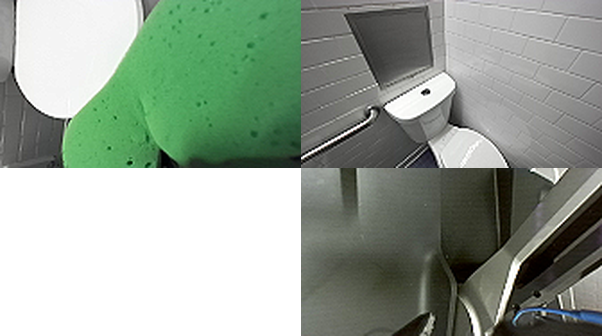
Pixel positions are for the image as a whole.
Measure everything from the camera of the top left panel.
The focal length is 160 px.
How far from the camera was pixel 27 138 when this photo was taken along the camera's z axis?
854 millimetres

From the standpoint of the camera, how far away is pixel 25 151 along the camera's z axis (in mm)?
868

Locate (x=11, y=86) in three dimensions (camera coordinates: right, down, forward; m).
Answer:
(-0.631, 0.006, 0.728)

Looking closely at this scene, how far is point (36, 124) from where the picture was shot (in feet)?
2.85

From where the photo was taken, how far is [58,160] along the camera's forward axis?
1.00 metres

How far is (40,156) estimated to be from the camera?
92.7 cm

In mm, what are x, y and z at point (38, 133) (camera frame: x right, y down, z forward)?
(-614, 273, 886)

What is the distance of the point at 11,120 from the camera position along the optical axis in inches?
30.38

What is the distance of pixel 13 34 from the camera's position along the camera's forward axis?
1.734 feet

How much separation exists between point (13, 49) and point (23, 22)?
177 millimetres

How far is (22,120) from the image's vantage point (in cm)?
80.8

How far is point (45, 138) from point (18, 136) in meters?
0.14

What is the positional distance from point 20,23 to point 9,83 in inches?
16.83

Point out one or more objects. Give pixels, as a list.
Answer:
- sponge [215, 81]
